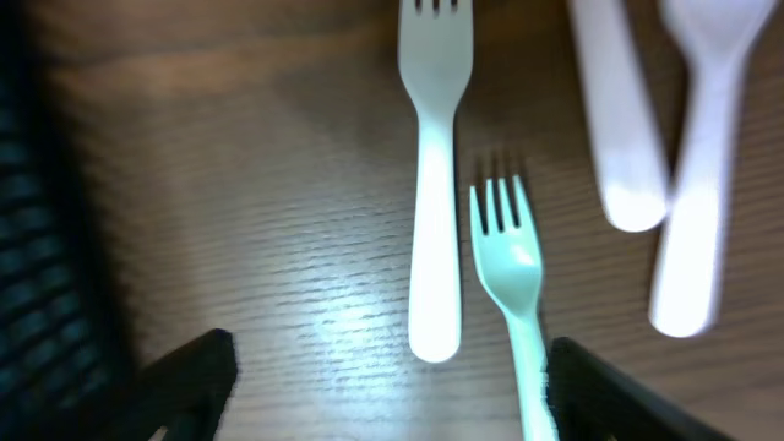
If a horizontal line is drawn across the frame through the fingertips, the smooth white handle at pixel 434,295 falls above it.
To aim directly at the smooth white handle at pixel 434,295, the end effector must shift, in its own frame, down.
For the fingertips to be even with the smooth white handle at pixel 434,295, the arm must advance 6.7 cm.
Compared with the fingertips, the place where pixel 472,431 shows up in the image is lower.
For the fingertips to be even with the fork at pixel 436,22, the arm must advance 8.5 cm.
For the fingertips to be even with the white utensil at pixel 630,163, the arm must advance 6.9 cm.
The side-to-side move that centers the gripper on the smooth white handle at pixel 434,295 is 1.9 cm to the right.
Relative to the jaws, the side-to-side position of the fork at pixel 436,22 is 1.7 cm to the right.
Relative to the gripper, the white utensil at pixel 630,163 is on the right.
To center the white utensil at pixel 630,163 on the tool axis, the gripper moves 8.9 cm to the right and 2.9 cm up.
